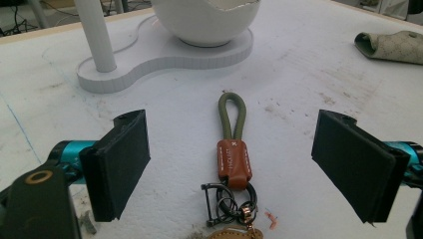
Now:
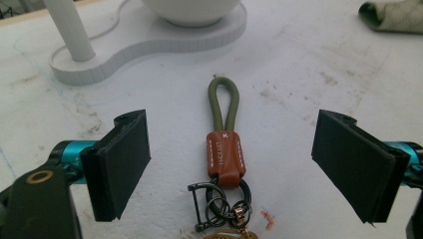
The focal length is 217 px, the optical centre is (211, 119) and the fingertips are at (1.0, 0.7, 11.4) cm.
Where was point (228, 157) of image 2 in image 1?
[237, 162]
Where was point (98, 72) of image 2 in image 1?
[119, 82]
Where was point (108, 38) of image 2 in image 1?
[127, 53]
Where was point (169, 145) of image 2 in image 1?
[182, 150]
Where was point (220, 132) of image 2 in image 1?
[230, 141]
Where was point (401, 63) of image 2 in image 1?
[393, 88]
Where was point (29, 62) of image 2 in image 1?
[56, 71]
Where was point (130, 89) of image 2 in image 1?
[147, 99]
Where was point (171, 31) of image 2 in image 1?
[185, 49]
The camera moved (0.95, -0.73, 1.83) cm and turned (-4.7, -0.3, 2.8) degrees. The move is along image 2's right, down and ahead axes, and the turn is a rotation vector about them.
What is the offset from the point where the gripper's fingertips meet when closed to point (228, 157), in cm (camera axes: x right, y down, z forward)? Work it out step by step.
In image 1: (237, 162)
Lens distortion: small
Without the rotation = (237, 162) rotated by (4.7, 0.3, -2.8) degrees = (239, 142)
Parallax in y = 142 - 157 = -15 px
Pixels from centre = 142 - 119 = 23 px
Depth = (focal length * move down - pixels from centre * move ahead) / parallax = (217 * (-0.73) - 23 * 1.83) / (-15) = (-158.41 - 42.09) / (-15) = -200.5 / (-15) = 13.4 cm
Right of the camera = (x - centre x) * depth / focal length = (228 - 211) * 13.4 / 217 = 1.0 cm
Down from the camera = (y - centre y) * depth / focal length = (157 - 119) * 13.4 / 217 = 2.3 cm
From the fingertips = (right, down, depth) - fingertips = (1.0, 2.3, 13.4) - (1.0, 0.7, 11.4) = (0.0, 1.6, 2.0) cm
Would the fingertips close on that exact spot? no
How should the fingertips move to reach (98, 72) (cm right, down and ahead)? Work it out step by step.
In image 1: (119, 82)
Lens distortion: small
Without the rotation = (119, 82) rotated by (4.7, 0.3, -2.8) degrees = (117, 68)
Parallax in x = 117 - 98 = 19 px
Pixels from centre = 117 - 211 = -94 px
Depth = (focal length * move right - pixels from centre * move ahead) / parallax = (217 * 0.95 - (-94) * 1.83) / 19 = (206.15 - (-172.02)) / 19 = 378.17 / 19 = 19.9 cm
Right of the camera ~ -10.5 cm
Down from the camera ~ -4.4 cm
From the fingertips = (right, down, depth) - fingertips = (-10.5, -4.4, 19.9) - (1.0, 0.7, 11.4) = (-11.5, -5.1, 8.5) cm
Would the fingertips close on that exact spot? no
